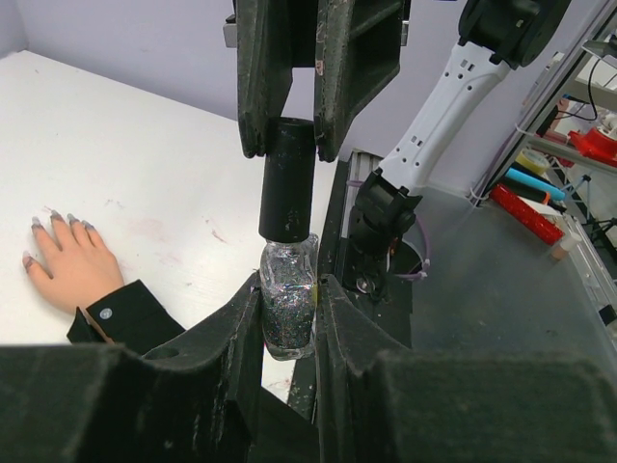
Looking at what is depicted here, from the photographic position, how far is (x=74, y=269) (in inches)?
16.99

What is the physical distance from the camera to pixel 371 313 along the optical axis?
54.9 centimetres

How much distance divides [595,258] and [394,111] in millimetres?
534

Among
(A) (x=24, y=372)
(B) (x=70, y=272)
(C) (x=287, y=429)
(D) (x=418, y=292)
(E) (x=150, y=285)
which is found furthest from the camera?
(D) (x=418, y=292)

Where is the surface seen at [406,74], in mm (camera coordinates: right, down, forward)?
(188, -317, 739)

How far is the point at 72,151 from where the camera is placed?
61.4cm

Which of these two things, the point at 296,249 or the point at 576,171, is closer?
the point at 296,249

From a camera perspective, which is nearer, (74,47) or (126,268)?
(126,268)

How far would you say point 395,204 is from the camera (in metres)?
0.526

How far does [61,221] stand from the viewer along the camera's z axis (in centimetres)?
49.0

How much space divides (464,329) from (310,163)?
0.550 meters

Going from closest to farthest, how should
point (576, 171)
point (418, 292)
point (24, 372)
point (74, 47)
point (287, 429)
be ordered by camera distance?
point (24, 372)
point (287, 429)
point (418, 292)
point (74, 47)
point (576, 171)

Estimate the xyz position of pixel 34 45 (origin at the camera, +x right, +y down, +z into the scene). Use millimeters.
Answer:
(-599, -412, 808)

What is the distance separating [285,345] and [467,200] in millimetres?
834

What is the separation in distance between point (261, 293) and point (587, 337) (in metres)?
0.740

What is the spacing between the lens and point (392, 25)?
14.9cm

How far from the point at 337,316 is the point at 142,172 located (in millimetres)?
617

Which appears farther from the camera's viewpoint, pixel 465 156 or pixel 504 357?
pixel 465 156

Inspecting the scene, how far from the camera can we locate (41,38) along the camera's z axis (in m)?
0.795

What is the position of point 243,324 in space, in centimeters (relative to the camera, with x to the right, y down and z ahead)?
(-1.7, 2.2, 9.3)

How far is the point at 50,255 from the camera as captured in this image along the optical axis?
1.455ft

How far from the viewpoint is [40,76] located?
0.737 meters

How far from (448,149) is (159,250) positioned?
616 millimetres
